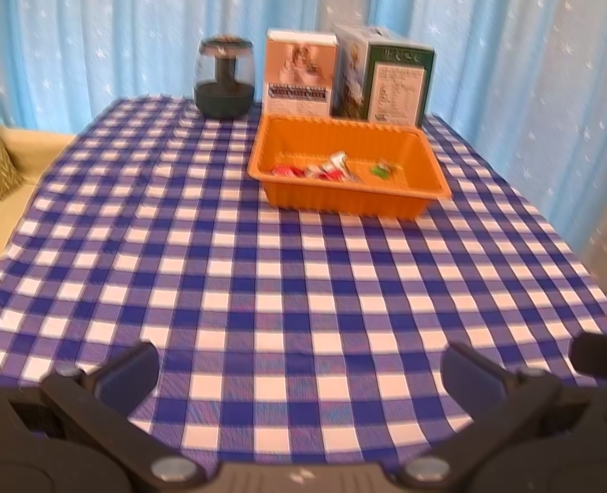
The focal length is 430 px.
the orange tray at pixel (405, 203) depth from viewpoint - 57.8 cm
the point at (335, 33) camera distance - 86.9 cm
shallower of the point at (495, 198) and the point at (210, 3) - the point at (495, 198)
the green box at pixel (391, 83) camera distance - 71.1 cm
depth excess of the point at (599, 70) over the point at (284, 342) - 44.8 cm
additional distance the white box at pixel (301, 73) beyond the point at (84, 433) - 70.1 cm
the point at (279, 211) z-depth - 59.1 cm
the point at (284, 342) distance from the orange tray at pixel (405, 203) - 27.6 cm
